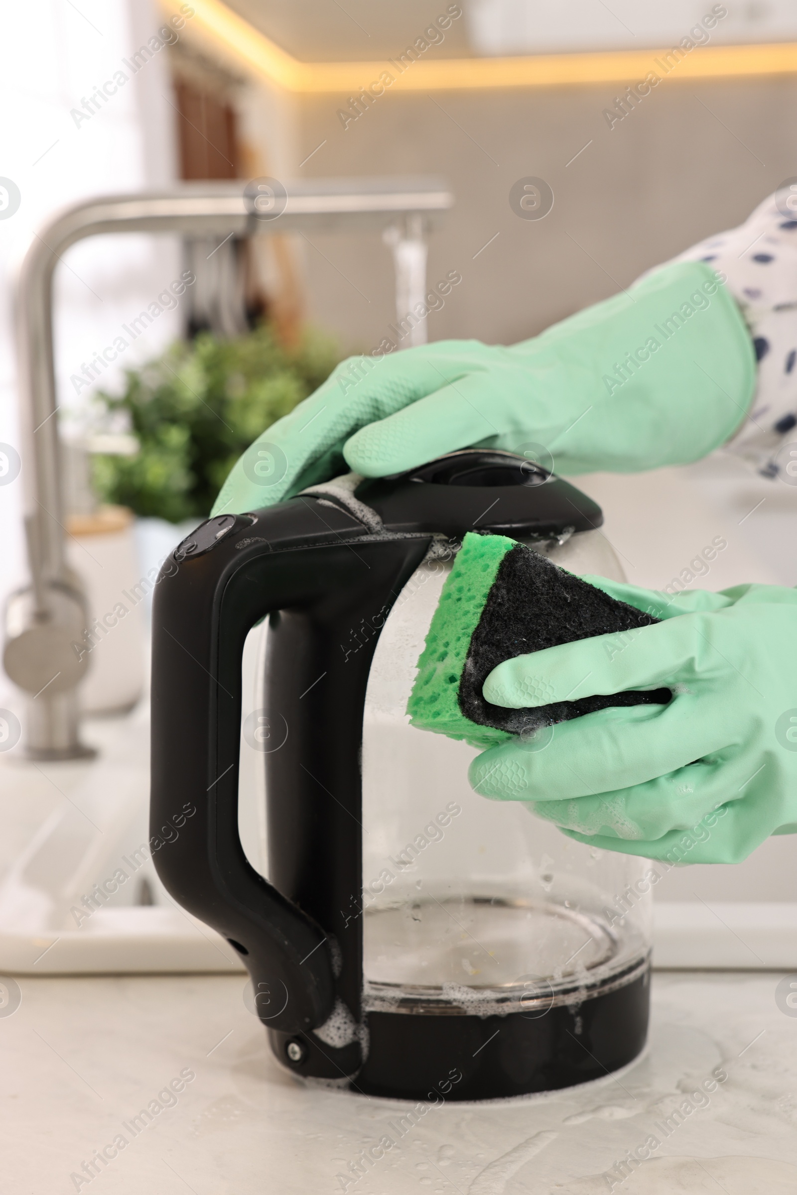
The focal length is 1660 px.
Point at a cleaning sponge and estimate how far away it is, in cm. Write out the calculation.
Location: (508, 628)
Edge pixels: (408, 711), (589, 584)
Size in pixels = √((589 − 408)² + (711 − 584)²) = 221 px
Physical size ≈ 7.2 cm
Distance from the camera = focal length × physical size / size in pixels = 1660 × 7.2 / 221 = 54.1 cm
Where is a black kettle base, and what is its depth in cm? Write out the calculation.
Location: (504, 1049)
Edge pixels: (358, 1073), (645, 1028)
Size in pixels = √((645 − 358)² + (1073 − 1028)²) = 291 px
Physical size ≈ 10.4 cm
Distance from the camera = focal length × physical size / size in pixels = 1660 × 10.4 / 291 = 59.3 cm
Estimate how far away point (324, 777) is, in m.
0.59
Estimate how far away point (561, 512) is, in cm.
59.1
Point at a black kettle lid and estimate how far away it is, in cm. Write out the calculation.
Location: (479, 499)
Edge pixels: (355, 491), (597, 503)
Size in pixels = √((597 − 355)² + (503 − 491)²) = 242 px
Physical size ≈ 8.5 cm
Distance from the camera = focal length × physical size / size in pixels = 1660 × 8.5 / 242 = 58.3 cm
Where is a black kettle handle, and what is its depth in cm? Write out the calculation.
Location: (211, 726)
Edge pixels: (258, 511), (262, 1019)
Size in pixels = √((262 − 258)² + (1019 − 511)²) = 508 px
Physical size ≈ 17.3 cm
Distance from the camera = focal length × physical size / size in pixels = 1660 × 17.3 / 508 = 56.5 cm
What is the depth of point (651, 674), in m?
0.55
